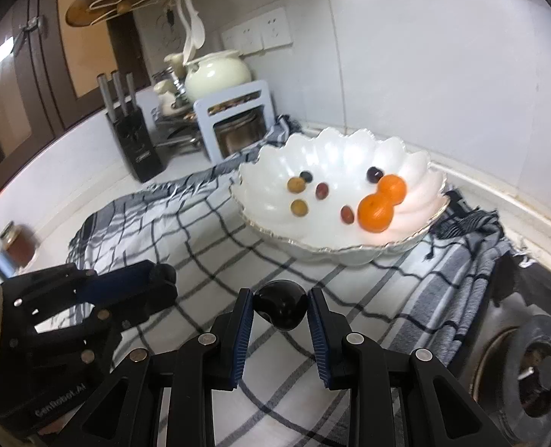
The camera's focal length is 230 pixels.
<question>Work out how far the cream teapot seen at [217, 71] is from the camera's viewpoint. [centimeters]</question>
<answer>41.0 centimeters</answer>
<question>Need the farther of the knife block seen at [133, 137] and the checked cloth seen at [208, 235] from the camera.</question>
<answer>the knife block</answer>
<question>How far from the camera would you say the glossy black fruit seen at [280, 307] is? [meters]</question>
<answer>0.111 meters</answer>
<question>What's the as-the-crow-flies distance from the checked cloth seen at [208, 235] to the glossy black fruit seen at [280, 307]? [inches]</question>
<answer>9.7 inches</answer>
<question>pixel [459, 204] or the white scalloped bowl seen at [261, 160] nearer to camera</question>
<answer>pixel [459, 204]</answer>
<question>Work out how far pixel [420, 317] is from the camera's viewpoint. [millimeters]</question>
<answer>172 millimeters</answer>
